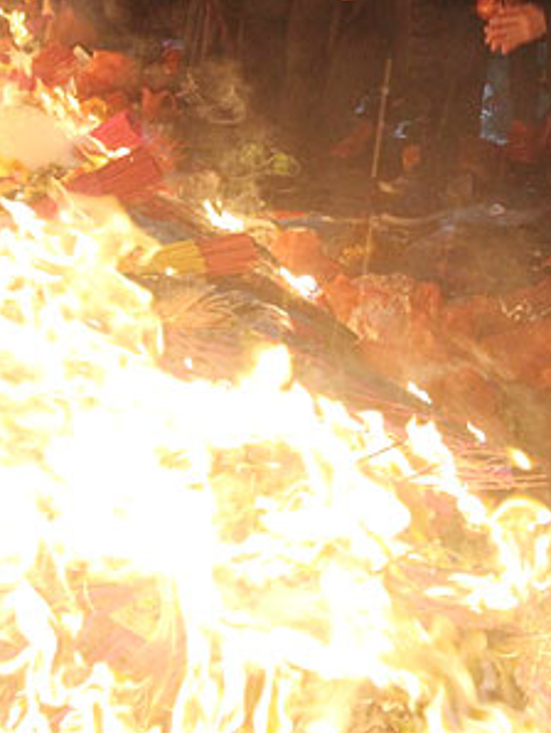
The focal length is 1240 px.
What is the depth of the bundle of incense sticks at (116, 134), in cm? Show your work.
Edges: (98, 146), (134, 121)
Real size ≈ 20.6 cm
Size in pixels = √((134 − 98)² + (146 − 121)²) = 44 px
Depth = focal length × real size / size in pixels = 1240 × 20.6 / 44 = 580.5 cm
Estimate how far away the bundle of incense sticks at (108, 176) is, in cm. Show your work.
Edges: (69, 191), (155, 155)
Real size ≈ 36.2 cm
Size in pixels = √((155 − 69)² + (191 − 155)²) = 93 px
Depth = focal length × real size / size in pixels = 1240 × 36.2 / 93 = 482.7 cm
